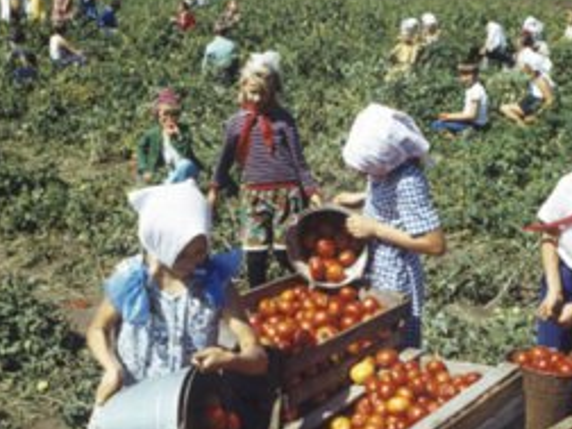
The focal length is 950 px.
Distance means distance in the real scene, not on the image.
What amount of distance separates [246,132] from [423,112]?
1021cm

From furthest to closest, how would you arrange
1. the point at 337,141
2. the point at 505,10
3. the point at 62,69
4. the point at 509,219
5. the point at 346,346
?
the point at 505,10 > the point at 62,69 > the point at 337,141 > the point at 509,219 > the point at 346,346

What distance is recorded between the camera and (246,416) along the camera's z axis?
495 centimetres

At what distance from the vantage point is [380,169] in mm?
5892

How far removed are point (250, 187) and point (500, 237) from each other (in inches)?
170

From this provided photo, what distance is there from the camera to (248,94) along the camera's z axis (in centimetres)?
708

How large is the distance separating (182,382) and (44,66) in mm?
19304

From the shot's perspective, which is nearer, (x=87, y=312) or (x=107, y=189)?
(x=87, y=312)

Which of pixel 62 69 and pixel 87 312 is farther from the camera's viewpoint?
pixel 62 69

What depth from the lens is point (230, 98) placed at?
18.8 meters

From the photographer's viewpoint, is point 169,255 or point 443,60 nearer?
point 169,255

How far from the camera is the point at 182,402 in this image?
4.15m

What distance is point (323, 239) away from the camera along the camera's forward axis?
639 cm

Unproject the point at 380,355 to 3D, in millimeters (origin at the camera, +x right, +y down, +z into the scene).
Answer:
(560, 837, 5640)

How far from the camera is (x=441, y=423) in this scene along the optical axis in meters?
4.74

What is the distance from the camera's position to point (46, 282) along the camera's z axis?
32.4 feet

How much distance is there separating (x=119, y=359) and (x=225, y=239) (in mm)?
5832

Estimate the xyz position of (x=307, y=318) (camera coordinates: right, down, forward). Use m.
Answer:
(0.13, 0.63, 5.71)

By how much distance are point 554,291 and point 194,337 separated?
2.39 meters

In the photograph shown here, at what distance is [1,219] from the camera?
461 inches

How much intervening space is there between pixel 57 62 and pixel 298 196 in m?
15.6

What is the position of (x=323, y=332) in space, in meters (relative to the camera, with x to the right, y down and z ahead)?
(0.22, 0.68, 5.50)

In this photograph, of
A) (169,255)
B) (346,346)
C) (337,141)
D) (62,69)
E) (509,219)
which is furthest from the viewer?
(62,69)
